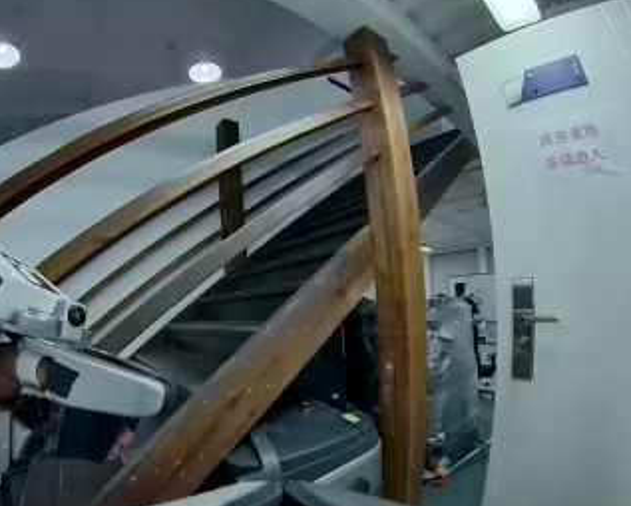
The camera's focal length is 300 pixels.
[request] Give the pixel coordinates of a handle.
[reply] [522, 325]
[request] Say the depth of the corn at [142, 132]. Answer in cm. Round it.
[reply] Corn not found
